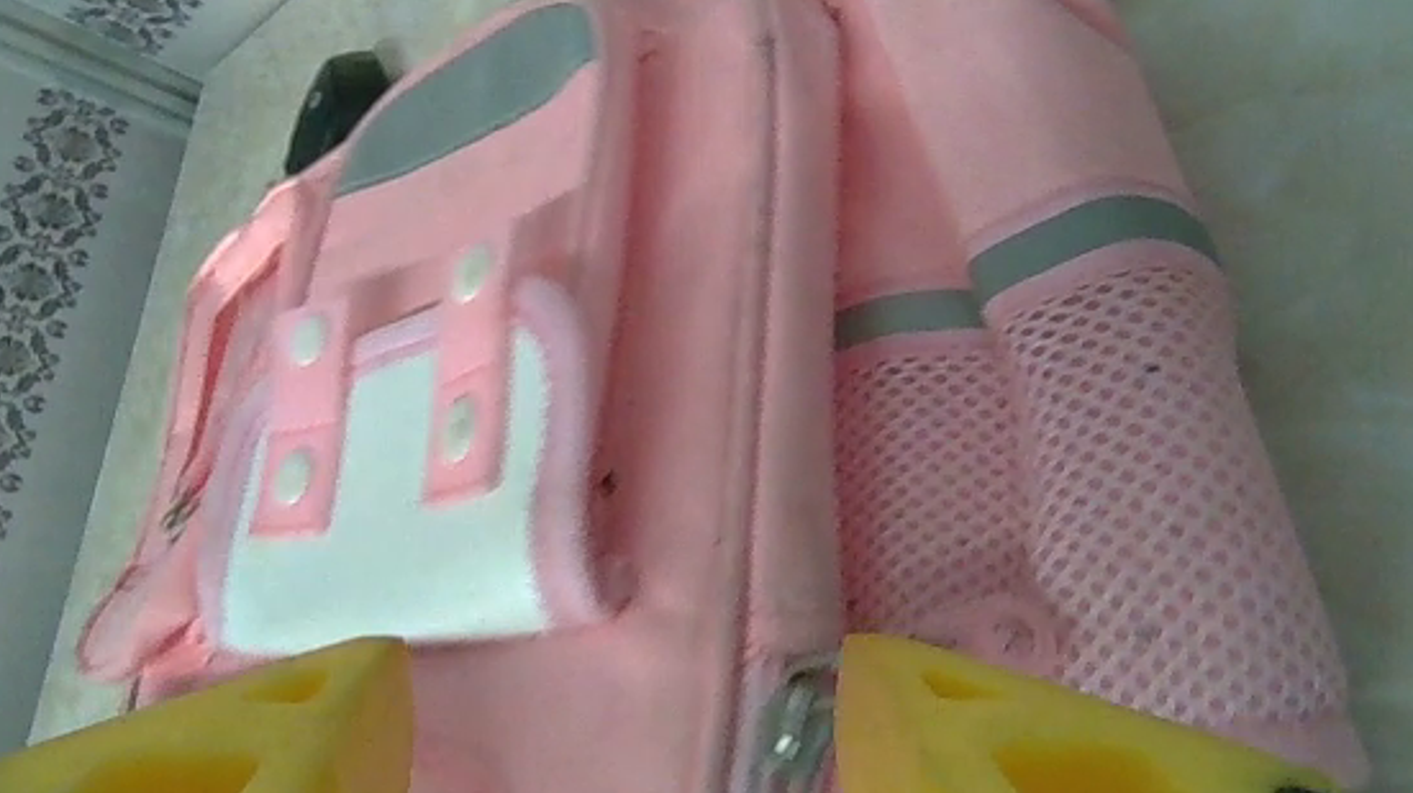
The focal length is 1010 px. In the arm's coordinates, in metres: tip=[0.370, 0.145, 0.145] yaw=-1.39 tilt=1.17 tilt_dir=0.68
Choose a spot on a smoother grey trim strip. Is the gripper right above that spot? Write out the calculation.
Smoother grey trim strip: at (1116, 219)
Spot straight below the gripper: (1201, 751)
Error right in the image ≈ 0.025 m, ignoring height (the point only appears left of the landing spot because of the viewpoint)
Error up in the image ≈ 0.079 m
Image right, in the arm's axes = (cos(yaw), sin(yaw)) = (cos(-1.39), sin(-1.39)) = (0.180, -0.984)
Image up, in the arm's axes = (-sin(yaw), cos(yaw)) = (0.984, 0.180)
Move = error right · image right + error up · image up = 0.025 · (0.180, -0.984) + 0.079 · (0.984, 0.180) = (0.082, -0.010) m
Goal = tip + move = (0.370, 0.145) + (0.082, -0.010) = (0.452, 0.135) m
Length of the move = √(0.082² + (-0.010)²) = 0.083 m
Lined up (within 0.02 m)? 0.083 ≥ 0.02, so no
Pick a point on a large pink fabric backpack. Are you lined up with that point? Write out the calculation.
Large pink fabric backpack: at (752, 309)
Spot straight below the gripper: (1201, 751)
Error right in the image ≈ -0.034 m
Error up in the image ≈ 0.076 m
Image right, in the arm's axes = (cos(yaw), sin(yaw)) = (cos(-1.39), sin(-1.39)) = (0.180, -0.984)
Image up, in the arm's axes = (-sin(yaw), cos(yaw)) = (0.984, 0.180)
Move = error right · image right + error up · image up = -0.034 · (0.180, -0.984) + 0.076 · (0.984, 0.180) = (0.069, 0.047) m
Goal = tip + move = (0.370, 0.145) + (0.069, 0.047) = (0.439, 0.192) m
Length of the move = √(0.069² + 0.047²) = 0.083 m
Lined up (within 0.02 m)? 0.083 ≥ 0.02, so no
